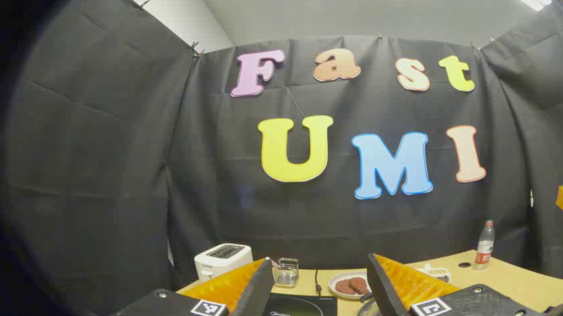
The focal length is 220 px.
1. Please give distance of the point at 420,135 from the white toaster at 223,258.
A. 24.0 centimeters
B. 102.6 centimeters
C. 63.2 centimeters
D. 38.9 centimeters
B
2. Measure the point at 317,118 to the point at 372,60, straight line.
A. 113.8 centimeters
B. 247.1 centimeters
C. 536.3 centimeters
D. 52.5 centimeters
D
3. How far back from the lens is the white toaster at 223,258?
A. 33.0 centimeters
B. 61.5 centimeters
B
